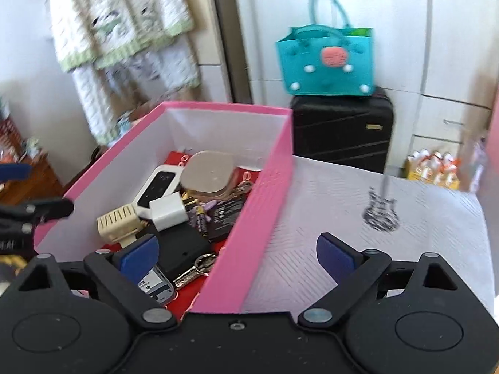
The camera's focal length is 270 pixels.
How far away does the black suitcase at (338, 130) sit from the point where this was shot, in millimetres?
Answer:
About 828 mm
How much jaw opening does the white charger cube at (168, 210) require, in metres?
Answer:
About 0.041 m
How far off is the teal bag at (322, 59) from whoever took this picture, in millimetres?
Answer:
About 714 mm
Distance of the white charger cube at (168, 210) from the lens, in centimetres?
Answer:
About 30.1 cm
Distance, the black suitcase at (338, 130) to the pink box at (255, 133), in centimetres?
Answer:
About 56.2 cm
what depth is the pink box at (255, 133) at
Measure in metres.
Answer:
About 0.365 m
